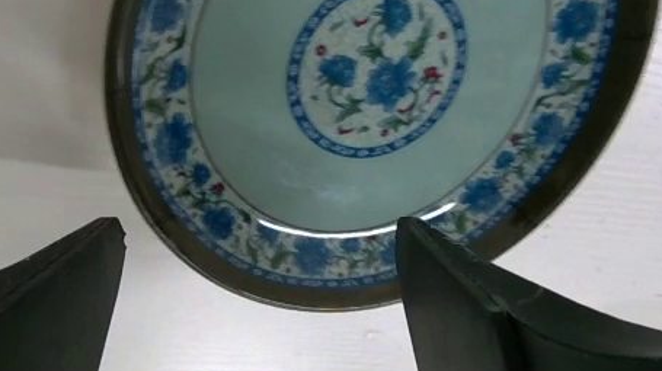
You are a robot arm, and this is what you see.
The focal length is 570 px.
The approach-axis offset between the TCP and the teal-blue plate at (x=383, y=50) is 4.2 cm.
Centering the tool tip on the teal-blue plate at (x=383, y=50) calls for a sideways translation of 3.5 cm right.
